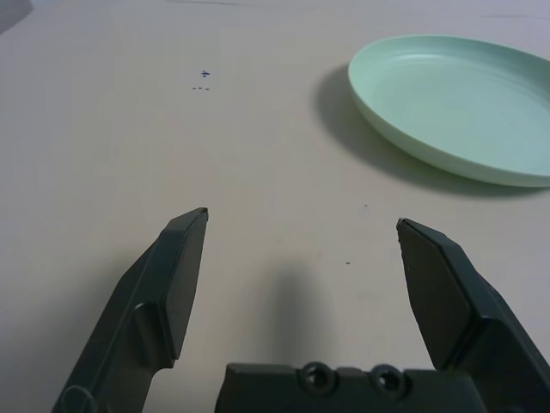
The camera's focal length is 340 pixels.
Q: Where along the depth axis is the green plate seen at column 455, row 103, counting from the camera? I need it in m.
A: About 0.27 m.
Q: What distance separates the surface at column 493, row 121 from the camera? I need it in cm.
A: Around 25 cm.
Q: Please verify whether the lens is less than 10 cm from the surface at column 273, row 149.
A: no
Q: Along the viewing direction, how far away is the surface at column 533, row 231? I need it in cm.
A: Its depth is about 19 cm.
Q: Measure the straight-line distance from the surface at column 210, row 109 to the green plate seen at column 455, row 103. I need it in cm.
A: Roughly 19 cm in a straight line.
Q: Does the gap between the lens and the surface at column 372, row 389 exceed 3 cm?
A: yes
